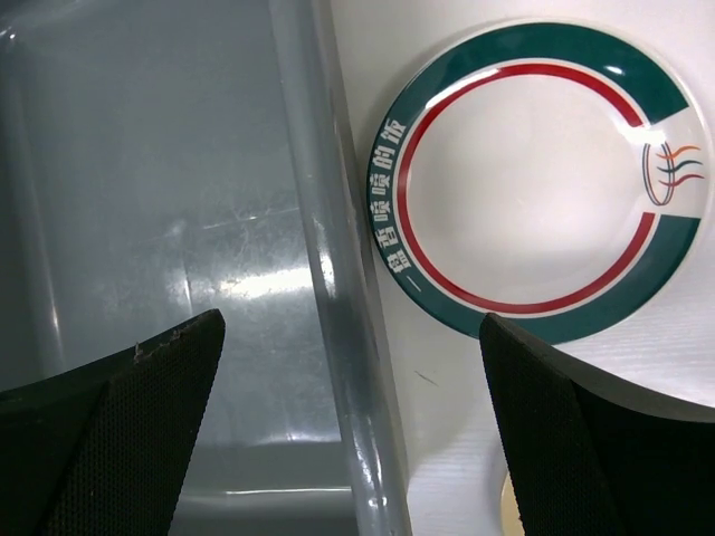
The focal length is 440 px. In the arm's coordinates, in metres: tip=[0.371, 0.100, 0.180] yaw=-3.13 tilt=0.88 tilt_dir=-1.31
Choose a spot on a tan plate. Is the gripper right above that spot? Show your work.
Tan plate: pixel (507, 518)
Where the gripper would land: (425, 288)
Gap right in the image: about 0.055 m
Gap up in the image: about -0.152 m
Image right, in the arm's axes = (cos(yaw), sin(yaw)) = (cos(-3.13), sin(-3.13)) = (-1.000, -0.012)
Image up, in the arm's axes = (-sin(yaw), cos(yaw)) = (0.012, -1.000)
Move = gap right * image right + gap up * image up = 0.055 * (-1.000, -0.012) + (-0.152) * (0.012, -1.000) = (-0.057, 0.151) m
Goal = tip + move = (0.371, 0.100) + (-0.057, 0.151) = (0.314, 0.251) m
Distance to move = sqrt((-0.057)^2 + 0.151^2) = 0.161 m
Lined up (within 0.02 m)? 0.161 >= 0.02, so no
